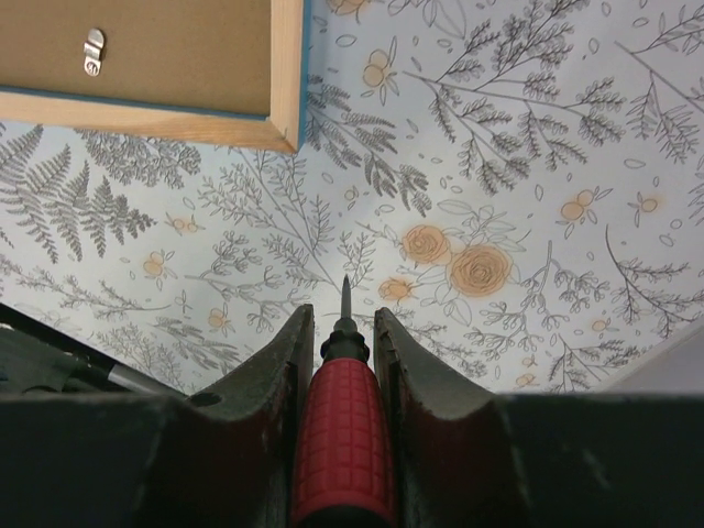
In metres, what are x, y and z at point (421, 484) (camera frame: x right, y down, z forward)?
(0.011, 0.033, 0.064)

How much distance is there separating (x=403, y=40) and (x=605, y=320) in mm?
225

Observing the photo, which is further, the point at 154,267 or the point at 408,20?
the point at 154,267

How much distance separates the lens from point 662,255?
0.26 metres

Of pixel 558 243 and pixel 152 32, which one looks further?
pixel 558 243

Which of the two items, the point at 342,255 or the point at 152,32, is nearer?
the point at 152,32

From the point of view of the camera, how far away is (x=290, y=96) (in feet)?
0.69

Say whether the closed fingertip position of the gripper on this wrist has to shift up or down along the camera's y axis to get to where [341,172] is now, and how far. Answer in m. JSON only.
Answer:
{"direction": "up", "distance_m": 0.072}

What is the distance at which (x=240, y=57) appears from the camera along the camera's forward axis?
0.692 feet

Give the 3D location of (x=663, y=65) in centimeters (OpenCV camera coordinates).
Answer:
(15.4, -9.8, 20.9)

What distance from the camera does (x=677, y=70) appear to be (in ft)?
0.69

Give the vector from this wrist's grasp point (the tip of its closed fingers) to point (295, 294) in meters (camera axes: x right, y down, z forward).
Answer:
(-0.036, 0.002, 0.150)

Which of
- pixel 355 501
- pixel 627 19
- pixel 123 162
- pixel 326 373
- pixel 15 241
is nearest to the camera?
pixel 355 501

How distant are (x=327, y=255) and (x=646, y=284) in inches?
8.12

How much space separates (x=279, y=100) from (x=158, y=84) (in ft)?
0.22

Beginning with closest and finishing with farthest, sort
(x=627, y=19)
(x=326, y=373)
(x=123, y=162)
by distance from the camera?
(x=326, y=373) < (x=627, y=19) < (x=123, y=162)

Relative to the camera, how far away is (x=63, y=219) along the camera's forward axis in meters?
0.28

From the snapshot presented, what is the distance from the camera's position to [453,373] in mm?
90

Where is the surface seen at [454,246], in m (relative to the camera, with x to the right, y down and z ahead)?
(0.066, -0.012, 0.270)

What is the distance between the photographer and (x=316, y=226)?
27.0cm

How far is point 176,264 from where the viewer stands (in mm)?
293

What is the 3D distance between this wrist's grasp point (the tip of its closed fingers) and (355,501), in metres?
0.08

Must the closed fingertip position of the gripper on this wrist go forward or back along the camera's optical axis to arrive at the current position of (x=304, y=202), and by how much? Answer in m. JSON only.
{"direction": "forward", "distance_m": 0.113}

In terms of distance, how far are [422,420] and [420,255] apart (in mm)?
220

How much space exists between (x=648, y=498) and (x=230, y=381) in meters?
0.07

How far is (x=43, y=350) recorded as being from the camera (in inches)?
13.59

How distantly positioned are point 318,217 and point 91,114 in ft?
0.43
